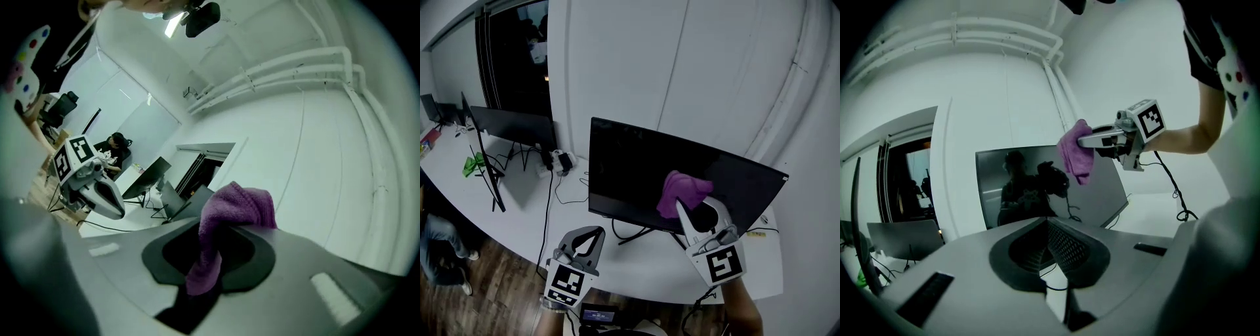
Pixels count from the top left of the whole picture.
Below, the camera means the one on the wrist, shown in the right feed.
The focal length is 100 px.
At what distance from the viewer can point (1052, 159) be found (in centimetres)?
34.3

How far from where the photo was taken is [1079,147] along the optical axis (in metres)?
0.23

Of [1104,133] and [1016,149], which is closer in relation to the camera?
[1104,133]

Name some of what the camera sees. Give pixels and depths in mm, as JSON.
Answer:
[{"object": "cloth", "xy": [1075, 153], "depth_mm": 232}]

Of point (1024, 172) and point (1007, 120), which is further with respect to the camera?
point (1007, 120)

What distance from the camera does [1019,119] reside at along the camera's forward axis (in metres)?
0.75

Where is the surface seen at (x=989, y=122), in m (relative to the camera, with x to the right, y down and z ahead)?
(-0.443, -0.343, 0.636)

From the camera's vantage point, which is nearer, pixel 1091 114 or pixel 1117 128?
pixel 1117 128

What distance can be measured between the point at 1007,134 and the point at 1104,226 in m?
0.80

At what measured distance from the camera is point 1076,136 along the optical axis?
226 mm

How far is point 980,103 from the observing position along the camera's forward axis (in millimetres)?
616

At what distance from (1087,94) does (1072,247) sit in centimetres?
136.9

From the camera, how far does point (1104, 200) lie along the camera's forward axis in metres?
0.37

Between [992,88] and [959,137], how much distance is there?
0.56 meters

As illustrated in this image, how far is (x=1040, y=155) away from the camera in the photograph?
0.33m

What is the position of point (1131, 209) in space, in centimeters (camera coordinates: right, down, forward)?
(56.9, 29.4, 54.6)

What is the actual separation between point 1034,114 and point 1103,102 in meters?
0.74

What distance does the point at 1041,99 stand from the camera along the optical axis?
919 millimetres
